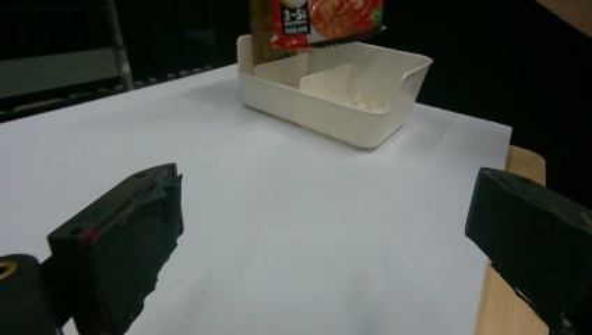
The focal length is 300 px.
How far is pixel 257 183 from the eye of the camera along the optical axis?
29.2 centimetres

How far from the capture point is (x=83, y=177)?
10.96 inches

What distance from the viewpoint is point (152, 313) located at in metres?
0.18

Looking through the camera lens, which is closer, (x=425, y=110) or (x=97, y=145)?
(x=97, y=145)

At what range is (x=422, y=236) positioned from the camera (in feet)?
0.81

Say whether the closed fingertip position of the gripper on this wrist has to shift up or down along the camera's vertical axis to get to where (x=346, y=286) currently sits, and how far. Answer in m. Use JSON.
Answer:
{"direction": "down", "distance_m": 0.072}

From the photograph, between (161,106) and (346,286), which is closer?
(346,286)

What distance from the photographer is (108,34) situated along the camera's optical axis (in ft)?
5.77

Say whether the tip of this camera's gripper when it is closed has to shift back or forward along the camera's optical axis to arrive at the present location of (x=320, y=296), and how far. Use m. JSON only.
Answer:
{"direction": "forward", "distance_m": 0.081}

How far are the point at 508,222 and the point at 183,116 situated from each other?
0.39 m

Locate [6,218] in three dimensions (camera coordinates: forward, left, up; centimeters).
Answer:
(23.1, 22.2, -3.9)

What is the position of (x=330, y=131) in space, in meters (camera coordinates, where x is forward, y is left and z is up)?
(0.369, -0.041, 0.044)

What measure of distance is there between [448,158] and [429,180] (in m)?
0.07

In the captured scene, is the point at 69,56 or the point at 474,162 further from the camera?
the point at 69,56

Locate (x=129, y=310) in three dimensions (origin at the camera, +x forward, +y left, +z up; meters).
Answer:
(0.065, 0.036, -0.031)

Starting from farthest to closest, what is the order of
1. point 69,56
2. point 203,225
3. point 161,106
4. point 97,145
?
point 69,56 > point 161,106 > point 97,145 > point 203,225

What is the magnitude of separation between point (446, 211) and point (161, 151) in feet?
0.96

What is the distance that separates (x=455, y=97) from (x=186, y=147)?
19.27 inches

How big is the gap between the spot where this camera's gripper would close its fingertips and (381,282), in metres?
0.13

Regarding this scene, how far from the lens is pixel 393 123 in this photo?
36.6 centimetres

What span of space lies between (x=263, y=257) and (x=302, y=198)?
0.245 ft

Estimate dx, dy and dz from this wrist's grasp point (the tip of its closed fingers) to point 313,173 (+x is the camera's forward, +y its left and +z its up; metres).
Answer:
(0.199, -0.008, 0.001)

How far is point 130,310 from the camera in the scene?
2.58 inches

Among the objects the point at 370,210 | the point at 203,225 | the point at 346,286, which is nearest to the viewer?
the point at 346,286

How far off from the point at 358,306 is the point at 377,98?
1.070 ft

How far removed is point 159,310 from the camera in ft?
0.59

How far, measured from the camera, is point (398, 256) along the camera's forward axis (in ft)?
0.75
